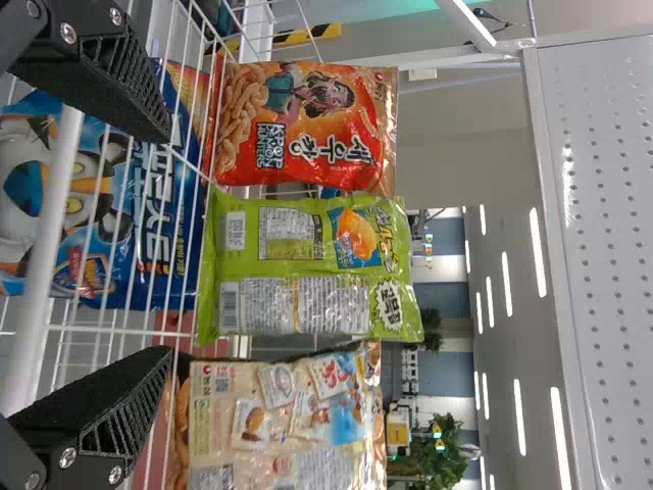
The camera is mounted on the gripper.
- What's the depth of pixel [353, 43] in this frame, in meters?
= 1.892
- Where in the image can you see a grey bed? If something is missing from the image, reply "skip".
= skip
